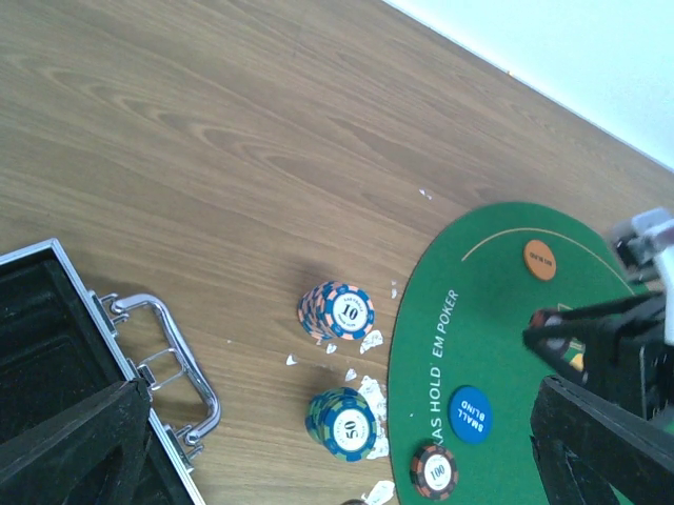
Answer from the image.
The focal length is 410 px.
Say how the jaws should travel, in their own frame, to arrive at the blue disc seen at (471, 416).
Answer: Move 121 millimeters right, 216 millimeters down and 200 millimeters forward.
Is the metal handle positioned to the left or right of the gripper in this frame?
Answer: From what I can see, left.
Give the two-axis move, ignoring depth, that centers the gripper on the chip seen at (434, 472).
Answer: Go 78 millimeters right and 226 millimeters down.
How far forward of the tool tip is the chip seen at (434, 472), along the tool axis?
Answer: Approx. 151 millimeters.
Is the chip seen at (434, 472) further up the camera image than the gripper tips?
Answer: No.
